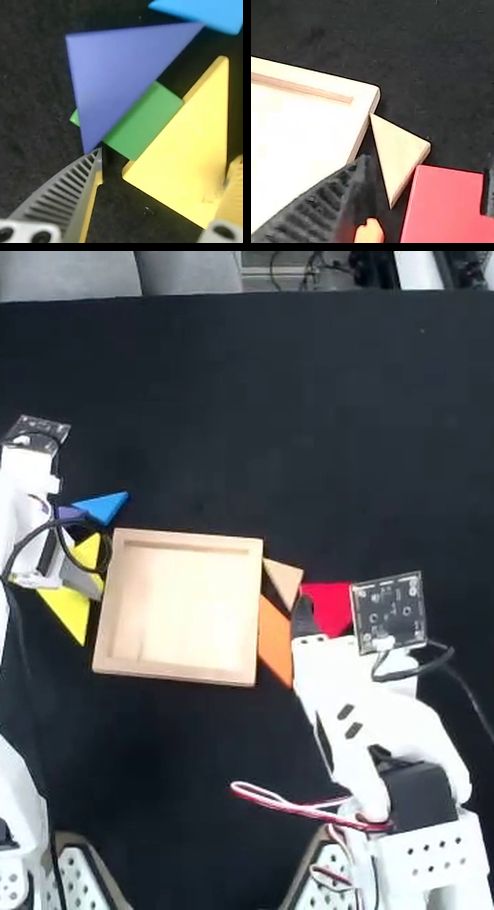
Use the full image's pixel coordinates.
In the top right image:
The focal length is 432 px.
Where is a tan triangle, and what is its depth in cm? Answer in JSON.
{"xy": [397, 156], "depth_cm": 19.1}
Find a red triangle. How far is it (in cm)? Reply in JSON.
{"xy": [449, 231], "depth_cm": 17.1}
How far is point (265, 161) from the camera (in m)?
0.197
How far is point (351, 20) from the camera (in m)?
0.244
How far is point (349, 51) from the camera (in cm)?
23.1
